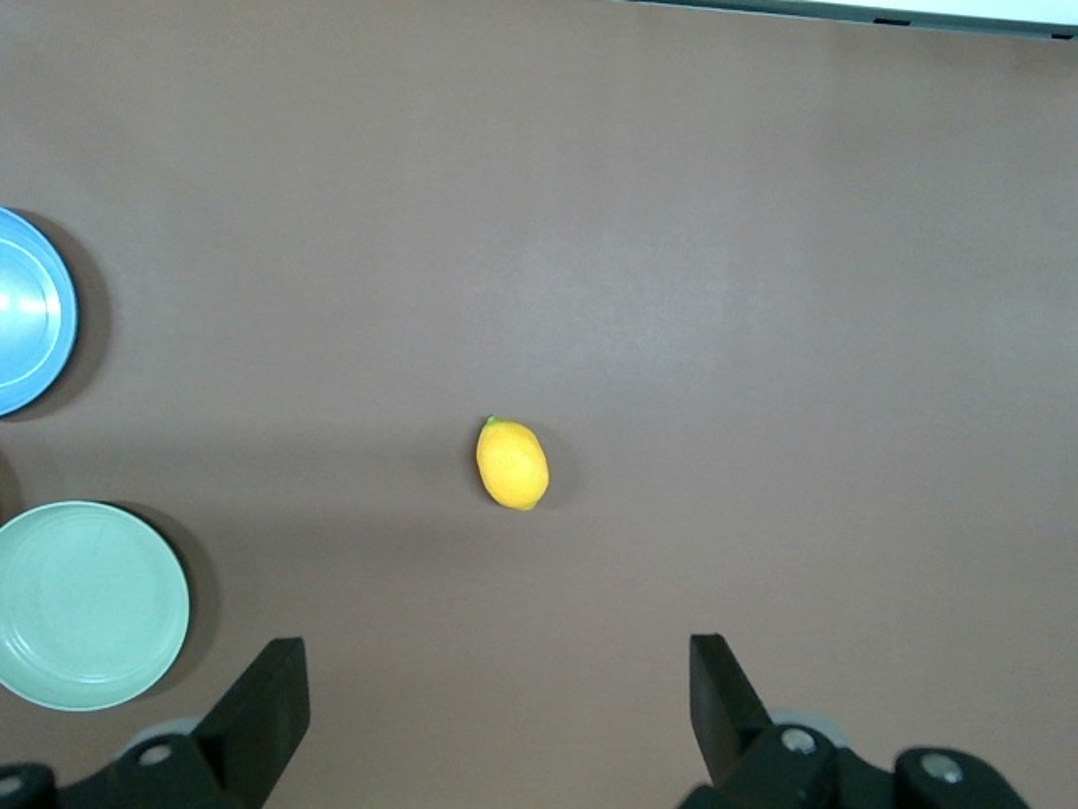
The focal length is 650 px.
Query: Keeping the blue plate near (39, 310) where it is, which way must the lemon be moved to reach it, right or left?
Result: Left.
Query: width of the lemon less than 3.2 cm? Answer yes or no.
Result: No.
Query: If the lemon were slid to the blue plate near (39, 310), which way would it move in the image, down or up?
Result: Up.
